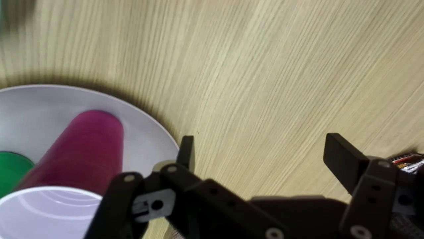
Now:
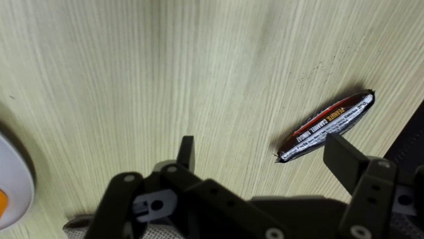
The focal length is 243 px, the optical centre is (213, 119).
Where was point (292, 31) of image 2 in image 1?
[387, 124]
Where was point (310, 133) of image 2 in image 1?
hidden
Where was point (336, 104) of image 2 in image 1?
hidden
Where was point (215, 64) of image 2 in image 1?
hidden
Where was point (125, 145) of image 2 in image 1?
[243, 178]
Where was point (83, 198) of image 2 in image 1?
hidden
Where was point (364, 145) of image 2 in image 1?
hidden
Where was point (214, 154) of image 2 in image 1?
[299, 189]
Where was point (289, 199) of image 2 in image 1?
on the gripper
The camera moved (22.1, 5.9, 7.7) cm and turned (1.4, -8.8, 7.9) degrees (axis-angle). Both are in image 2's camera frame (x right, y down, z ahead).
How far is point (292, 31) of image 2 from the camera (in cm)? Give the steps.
Match in image 1: (387, 124)
Lens distortion: small
With the camera's turn undone = (387, 124) rotated by (-1.4, 8.8, -7.9) degrees = (450, 101)
Shift in x = 450 − 292 = 158 px
Pixels from centre = 450 − 213 = 237 px
Depth = (focal length × move right − pixels from centre × move ahead) ÷ shift = (243 × 22.1 − 237 × 7.7) ÷ 158 = (5370.3 − 1824.9) ÷ 158 = 3545.4 ÷ 158 = 22.4 cm
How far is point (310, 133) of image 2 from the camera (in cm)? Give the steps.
Match in image 1: hidden, so can't triangulate
Depth ≈ 27.8 cm
